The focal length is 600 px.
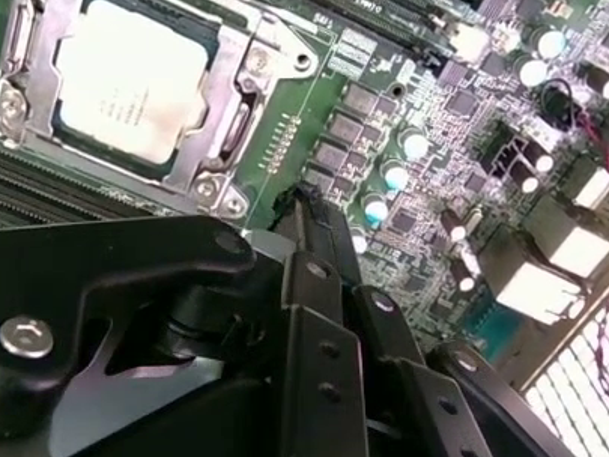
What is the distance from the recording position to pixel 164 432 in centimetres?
7.3

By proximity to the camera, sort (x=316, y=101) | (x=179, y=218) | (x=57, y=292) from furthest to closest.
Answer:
(x=316, y=101)
(x=179, y=218)
(x=57, y=292)

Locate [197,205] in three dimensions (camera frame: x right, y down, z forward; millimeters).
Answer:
(-39, -8, 217)

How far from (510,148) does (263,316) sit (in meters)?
0.123

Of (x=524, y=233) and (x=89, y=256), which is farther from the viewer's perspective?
(x=524, y=233)

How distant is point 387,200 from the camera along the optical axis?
218mm

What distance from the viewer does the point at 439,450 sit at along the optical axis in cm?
8.4

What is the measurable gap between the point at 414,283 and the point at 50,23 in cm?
15.7

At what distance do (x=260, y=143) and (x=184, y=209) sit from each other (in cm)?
3.8

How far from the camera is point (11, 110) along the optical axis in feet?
0.643

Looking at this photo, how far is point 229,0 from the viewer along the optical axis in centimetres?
18.5

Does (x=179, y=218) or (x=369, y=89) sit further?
(x=369, y=89)

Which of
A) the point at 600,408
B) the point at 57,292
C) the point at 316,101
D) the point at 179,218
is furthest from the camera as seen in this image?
the point at 316,101

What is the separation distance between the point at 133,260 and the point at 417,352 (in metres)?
0.057

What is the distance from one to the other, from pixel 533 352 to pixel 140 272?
168 mm

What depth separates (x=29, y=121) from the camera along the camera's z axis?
197mm

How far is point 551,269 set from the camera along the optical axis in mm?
202

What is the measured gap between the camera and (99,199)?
215 mm

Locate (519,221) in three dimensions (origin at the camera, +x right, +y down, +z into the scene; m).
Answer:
(0.078, -0.002, 0.223)

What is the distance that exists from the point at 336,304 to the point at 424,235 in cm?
11.8

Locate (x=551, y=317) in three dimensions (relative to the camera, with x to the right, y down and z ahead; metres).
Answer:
(0.084, 0.031, 0.206)

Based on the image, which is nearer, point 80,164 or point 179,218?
point 179,218

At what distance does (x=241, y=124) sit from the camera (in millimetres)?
200
